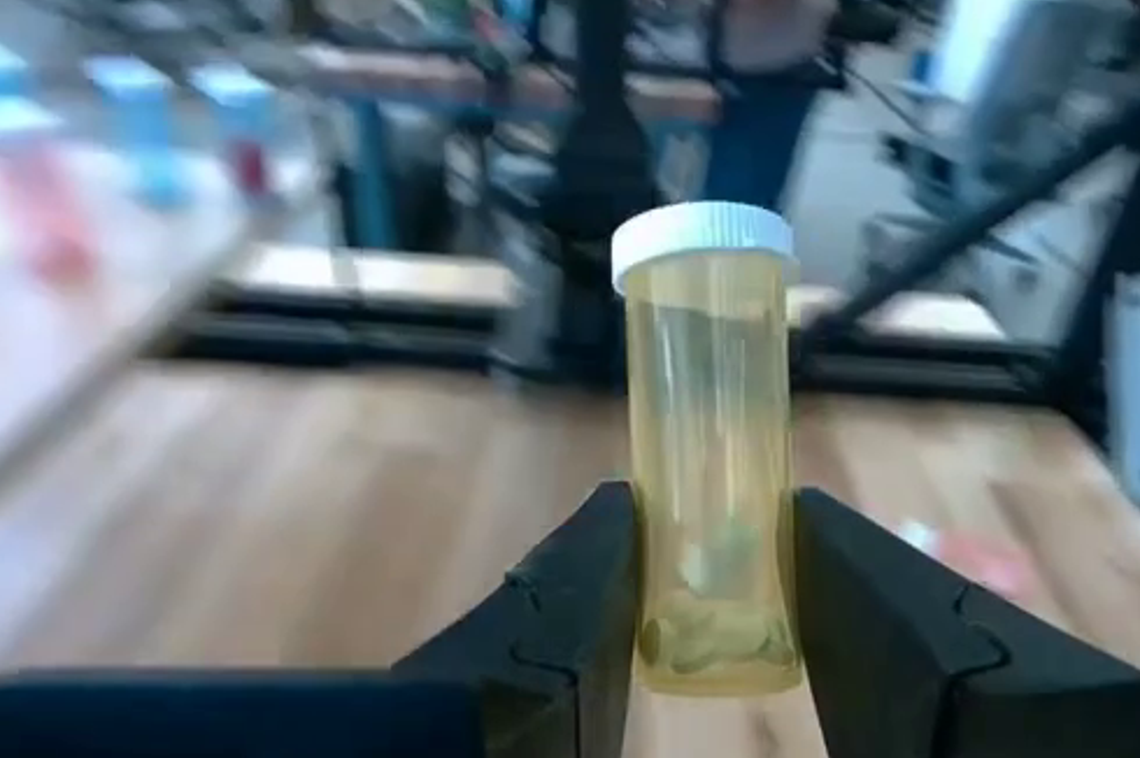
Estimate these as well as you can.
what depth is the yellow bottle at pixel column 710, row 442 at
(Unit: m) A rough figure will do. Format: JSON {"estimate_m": 0.10}
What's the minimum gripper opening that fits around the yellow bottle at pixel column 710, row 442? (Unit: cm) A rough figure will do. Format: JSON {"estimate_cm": 2}
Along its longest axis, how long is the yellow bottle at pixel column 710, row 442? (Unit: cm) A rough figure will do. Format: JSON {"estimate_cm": 7}
